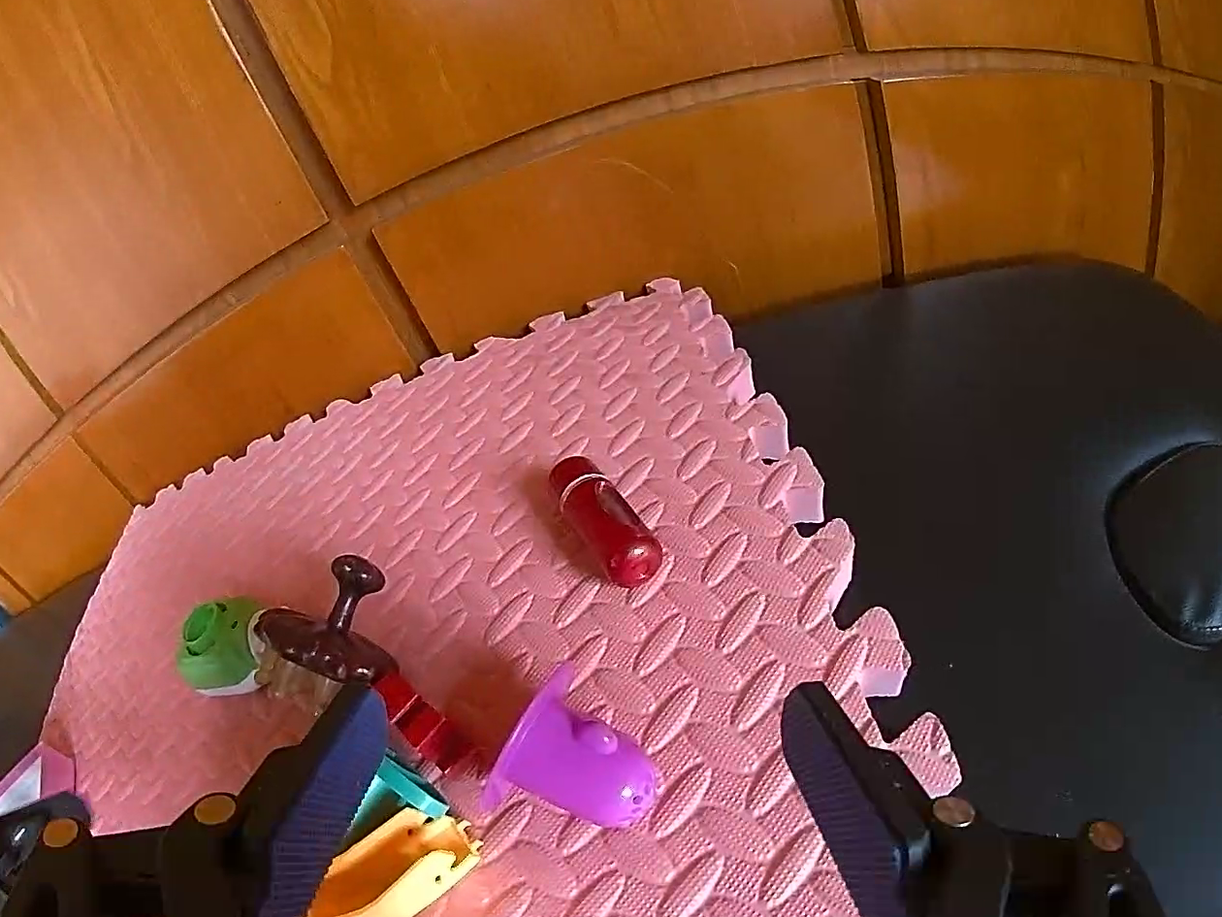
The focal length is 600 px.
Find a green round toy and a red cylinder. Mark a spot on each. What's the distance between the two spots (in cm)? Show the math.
Green round toy: pixel (213, 645), depth ~ 25.5 cm
Red cylinder: pixel (606, 524), depth ~ 24.3 cm
Difference in the image plane ~ 20.5 cm
Depth difference = 25.5 - 24.3 = 1.2 cm
Distance = sqrt(difference in the image plane**2 + depth difference**2) = sqrt(20.5**2 + 1.2**2) = 20.5 cm
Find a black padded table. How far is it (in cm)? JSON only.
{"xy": [1081, 524], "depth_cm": 19.2}
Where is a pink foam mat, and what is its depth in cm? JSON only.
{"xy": [693, 912], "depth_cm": 15.4}
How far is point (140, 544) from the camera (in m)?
0.442
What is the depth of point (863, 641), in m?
0.196
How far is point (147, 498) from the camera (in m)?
0.512
